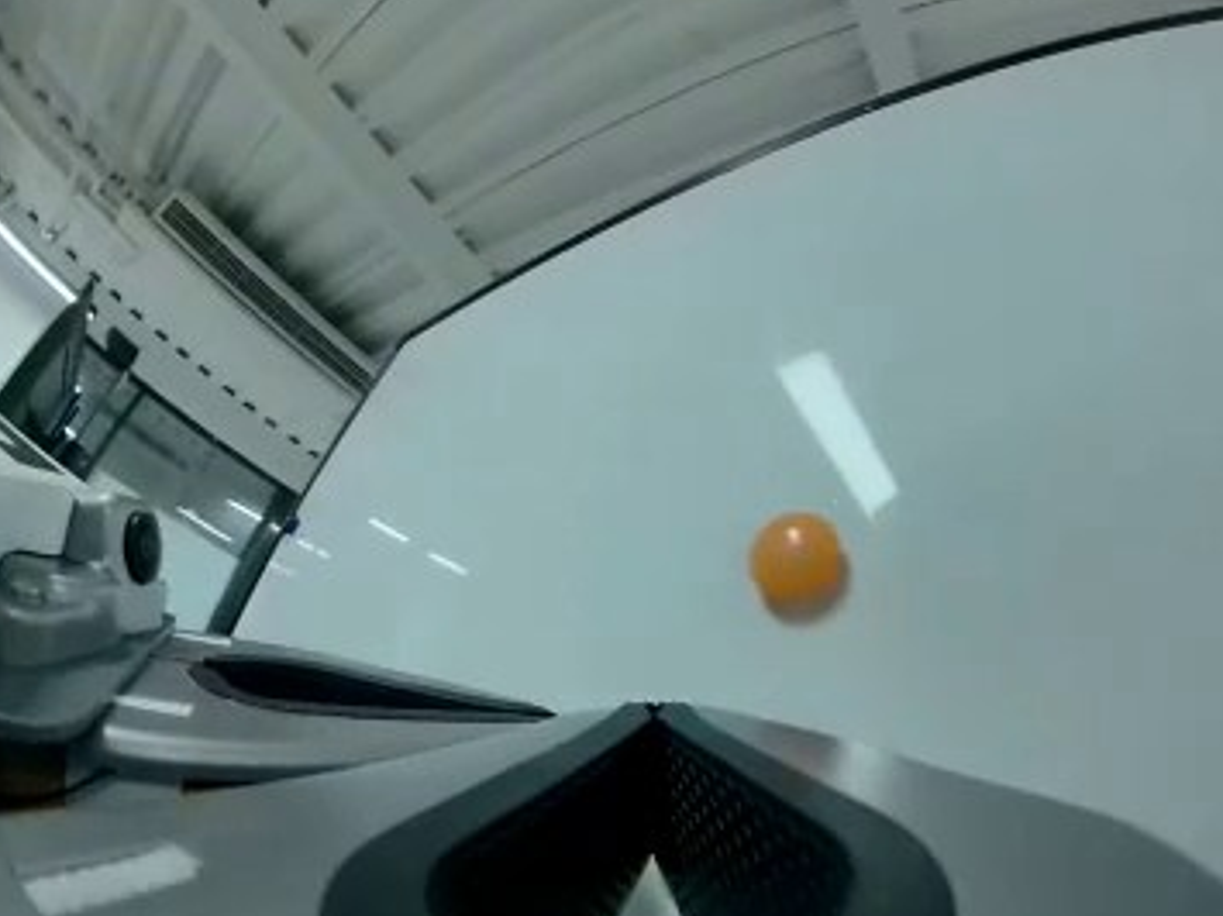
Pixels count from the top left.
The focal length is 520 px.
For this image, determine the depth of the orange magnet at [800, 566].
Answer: 155 mm.
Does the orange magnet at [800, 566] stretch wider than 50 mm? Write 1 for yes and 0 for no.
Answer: 0
